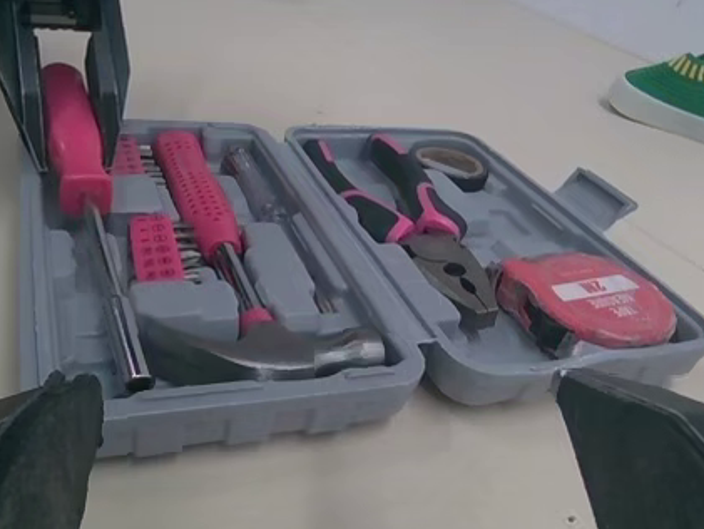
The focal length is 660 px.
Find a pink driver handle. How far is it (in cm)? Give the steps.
Position in the image: (74, 136)
Edges: (49, 145), (98, 134)
Span in the image = sqrt((98 - 49)^2 + (145 - 134)^2) = 50 px
True span: about 1.9 cm
Distance from the camera = focal length * true span / span in the image = 660 * 1.9 / 50 = 25.1 cm
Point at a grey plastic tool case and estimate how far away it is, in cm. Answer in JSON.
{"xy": [494, 364], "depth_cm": 21.2}
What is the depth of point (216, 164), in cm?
32.4
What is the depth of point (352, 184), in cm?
31.3
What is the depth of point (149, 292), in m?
0.218
